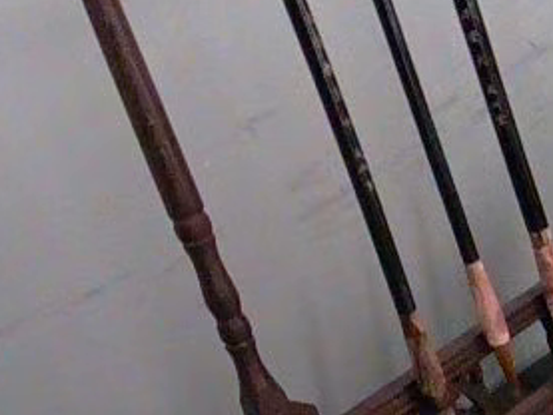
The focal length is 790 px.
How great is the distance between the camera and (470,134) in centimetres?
48.2

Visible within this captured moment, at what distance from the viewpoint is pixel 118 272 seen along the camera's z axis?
388mm

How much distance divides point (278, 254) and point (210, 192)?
0.053m

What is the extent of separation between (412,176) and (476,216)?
0.170ft

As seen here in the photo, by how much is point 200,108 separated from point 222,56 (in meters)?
0.029

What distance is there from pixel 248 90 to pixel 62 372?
0.172 m

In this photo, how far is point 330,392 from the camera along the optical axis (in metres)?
0.449

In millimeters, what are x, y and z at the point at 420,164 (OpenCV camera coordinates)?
(80, -23, 467)

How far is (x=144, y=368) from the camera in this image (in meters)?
0.397

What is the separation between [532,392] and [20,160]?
0.245 m

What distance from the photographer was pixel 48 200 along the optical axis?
369 mm

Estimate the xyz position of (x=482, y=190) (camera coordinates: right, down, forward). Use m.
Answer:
(0.120, -0.009, 0.489)

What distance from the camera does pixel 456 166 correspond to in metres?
0.479

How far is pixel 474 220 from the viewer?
1.600 ft

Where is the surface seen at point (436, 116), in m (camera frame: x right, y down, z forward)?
(0.089, -0.051, 0.469)

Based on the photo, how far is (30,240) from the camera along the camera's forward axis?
366 mm

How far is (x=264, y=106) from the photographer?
419 mm

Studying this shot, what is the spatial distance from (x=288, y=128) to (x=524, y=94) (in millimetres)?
159
